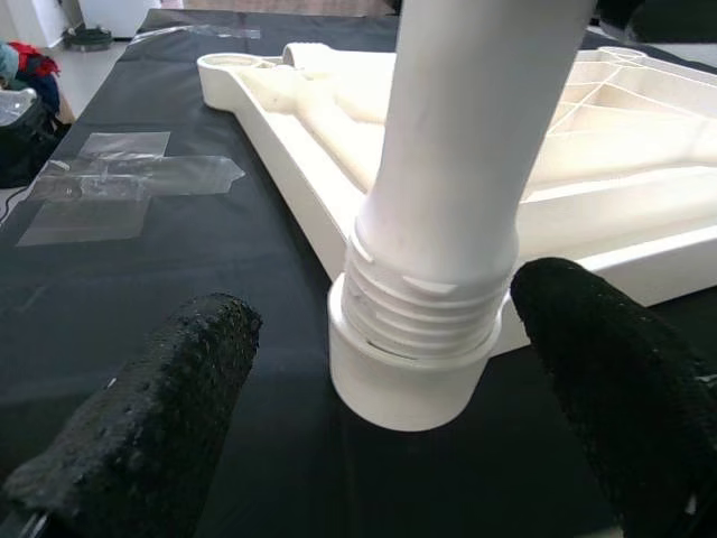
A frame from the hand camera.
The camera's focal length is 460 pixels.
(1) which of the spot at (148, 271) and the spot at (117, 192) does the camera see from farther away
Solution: the spot at (117, 192)
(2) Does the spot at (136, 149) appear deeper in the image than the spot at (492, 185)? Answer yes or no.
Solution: yes
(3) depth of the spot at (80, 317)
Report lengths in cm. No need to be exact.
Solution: approx. 22 centimeters
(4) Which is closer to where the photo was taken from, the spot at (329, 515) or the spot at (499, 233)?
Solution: the spot at (499, 233)
